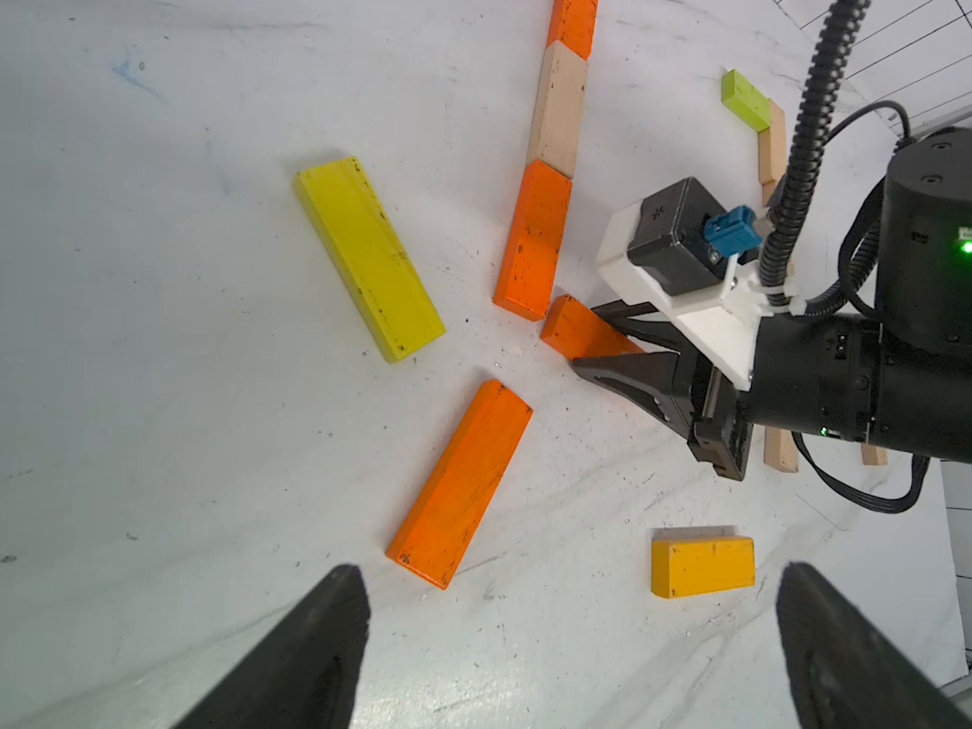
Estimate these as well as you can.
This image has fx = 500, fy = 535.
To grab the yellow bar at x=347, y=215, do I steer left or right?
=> Left.
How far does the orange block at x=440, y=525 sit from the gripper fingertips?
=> 14.5 cm.
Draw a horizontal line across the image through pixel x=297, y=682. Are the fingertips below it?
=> No.
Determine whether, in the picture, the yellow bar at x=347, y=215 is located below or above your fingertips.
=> Above.
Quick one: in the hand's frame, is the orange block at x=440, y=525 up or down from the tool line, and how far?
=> Down: 9.6 cm.
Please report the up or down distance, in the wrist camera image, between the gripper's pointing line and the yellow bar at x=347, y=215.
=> Up: 2.1 cm.
